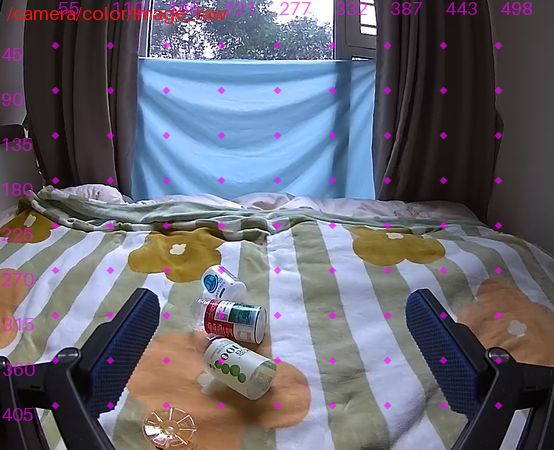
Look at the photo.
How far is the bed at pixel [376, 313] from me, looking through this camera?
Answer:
51.9cm, roughly.
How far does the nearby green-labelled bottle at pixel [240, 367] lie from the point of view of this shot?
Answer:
The camera is 34.3cm from the nearby green-labelled bottle at pixel [240, 367].
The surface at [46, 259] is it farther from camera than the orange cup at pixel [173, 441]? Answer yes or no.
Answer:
yes
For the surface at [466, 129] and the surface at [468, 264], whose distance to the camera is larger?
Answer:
The surface at [466, 129], by depth.
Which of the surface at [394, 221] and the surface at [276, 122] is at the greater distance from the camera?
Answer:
Farther: the surface at [276, 122]
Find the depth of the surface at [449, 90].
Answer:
The camera is 96.0cm from the surface at [449, 90].
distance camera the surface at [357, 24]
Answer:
103.5cm, roughly.
